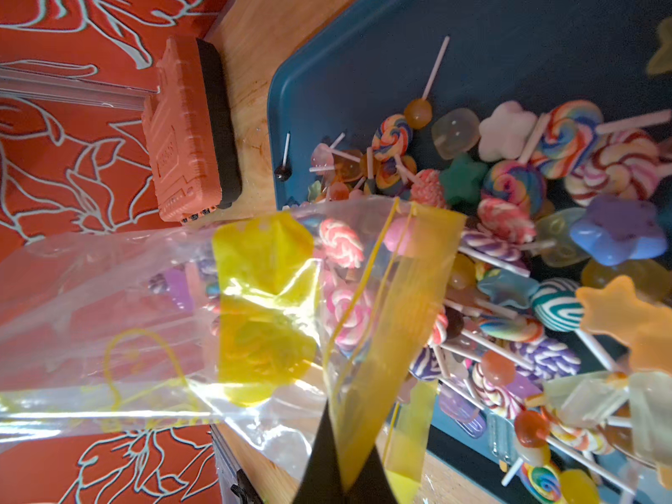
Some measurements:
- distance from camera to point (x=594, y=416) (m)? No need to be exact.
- I'd say 0.11 meters.
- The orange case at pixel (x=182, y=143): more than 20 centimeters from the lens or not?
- yes
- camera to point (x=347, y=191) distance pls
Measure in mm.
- Roughly 194 millimeters.
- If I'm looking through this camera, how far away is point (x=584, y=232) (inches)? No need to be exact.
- 4 inches or so.
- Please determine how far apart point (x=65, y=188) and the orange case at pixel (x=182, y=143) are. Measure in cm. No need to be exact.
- It's about 40 centimeters.
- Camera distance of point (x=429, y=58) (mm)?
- The camera is 151 millimeters from point (x=429, y=58).
